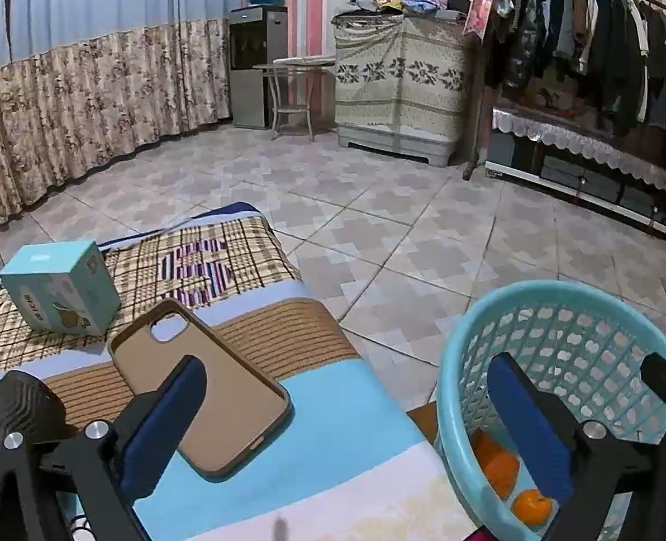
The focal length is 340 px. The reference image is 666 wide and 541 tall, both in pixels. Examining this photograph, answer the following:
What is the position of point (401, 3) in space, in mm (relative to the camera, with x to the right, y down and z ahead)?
(357, -1437, 1428)

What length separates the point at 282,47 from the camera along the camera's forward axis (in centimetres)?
232.1

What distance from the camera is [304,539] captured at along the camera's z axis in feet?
0.450

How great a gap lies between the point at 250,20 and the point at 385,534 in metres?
2.900

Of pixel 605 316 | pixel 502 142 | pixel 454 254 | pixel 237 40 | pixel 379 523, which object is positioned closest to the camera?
pixel 379 523

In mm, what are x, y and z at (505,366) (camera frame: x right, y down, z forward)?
(52, 29, 92)

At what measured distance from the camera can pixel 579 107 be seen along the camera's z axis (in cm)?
156.6

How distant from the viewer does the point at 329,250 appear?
1204mm

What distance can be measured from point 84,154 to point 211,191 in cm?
121.0

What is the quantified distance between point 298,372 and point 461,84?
1.913 m

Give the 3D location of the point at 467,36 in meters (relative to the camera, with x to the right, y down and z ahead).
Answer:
(0.686, -1.205, 1.379)

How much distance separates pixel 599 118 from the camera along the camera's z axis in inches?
58.16

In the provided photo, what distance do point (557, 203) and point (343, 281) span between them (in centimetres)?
136.5

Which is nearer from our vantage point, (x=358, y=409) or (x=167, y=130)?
(x=358, y=409)

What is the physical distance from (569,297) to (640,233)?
74.90 inches

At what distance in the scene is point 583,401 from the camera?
11.16 inches

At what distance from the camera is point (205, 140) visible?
240.9 cm

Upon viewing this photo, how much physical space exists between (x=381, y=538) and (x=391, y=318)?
817 millimetres

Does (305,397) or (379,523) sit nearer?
(379,523)

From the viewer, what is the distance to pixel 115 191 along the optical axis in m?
1.686

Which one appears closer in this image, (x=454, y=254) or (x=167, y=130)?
(x=454, y=254)

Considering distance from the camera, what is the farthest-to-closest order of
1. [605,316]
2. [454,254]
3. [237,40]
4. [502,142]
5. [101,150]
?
[237,40], [101,150], [502,142], [454,254], [605,316]

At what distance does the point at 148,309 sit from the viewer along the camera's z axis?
257 mm
